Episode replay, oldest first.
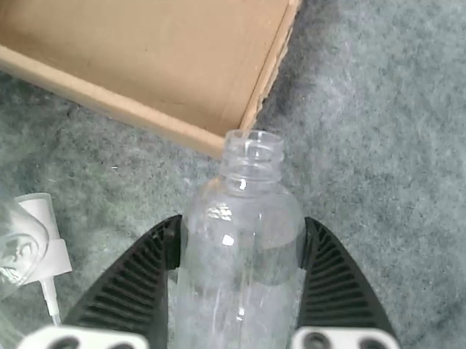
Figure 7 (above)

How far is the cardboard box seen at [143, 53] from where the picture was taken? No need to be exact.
7 in

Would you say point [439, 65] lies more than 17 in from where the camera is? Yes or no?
no

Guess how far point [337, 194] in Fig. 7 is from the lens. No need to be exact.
7 in

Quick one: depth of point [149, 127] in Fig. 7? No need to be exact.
6 in

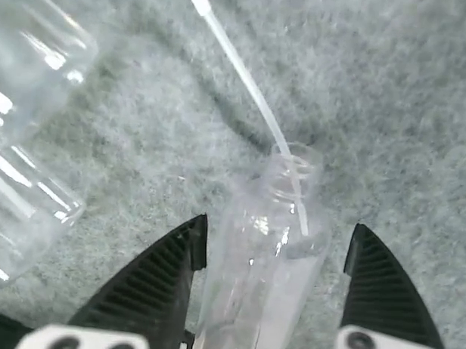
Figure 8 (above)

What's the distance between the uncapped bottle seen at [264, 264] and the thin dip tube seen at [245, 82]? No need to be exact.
3 in

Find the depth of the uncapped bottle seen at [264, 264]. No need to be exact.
6 in

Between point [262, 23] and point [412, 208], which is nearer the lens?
point [262, 23]

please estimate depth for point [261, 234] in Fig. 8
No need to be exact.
6 in

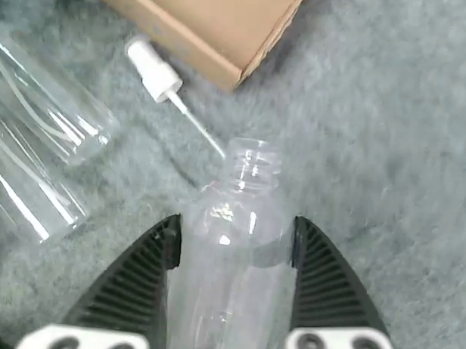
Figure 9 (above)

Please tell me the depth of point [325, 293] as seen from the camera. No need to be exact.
4 in

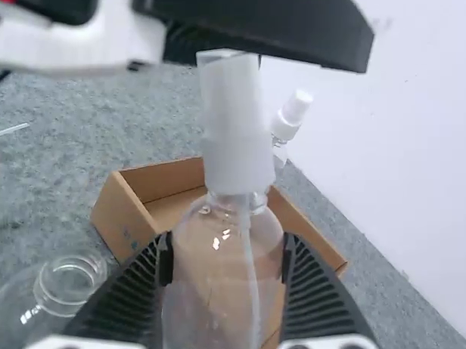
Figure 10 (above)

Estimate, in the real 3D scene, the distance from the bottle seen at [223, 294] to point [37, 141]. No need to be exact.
9 in

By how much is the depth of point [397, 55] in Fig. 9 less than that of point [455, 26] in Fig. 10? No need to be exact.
5 in

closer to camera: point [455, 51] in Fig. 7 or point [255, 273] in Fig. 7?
point [255, 273] in Fig. 7

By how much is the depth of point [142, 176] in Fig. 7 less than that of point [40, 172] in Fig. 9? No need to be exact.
2 in

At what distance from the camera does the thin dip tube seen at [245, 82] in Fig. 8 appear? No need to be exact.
5 in

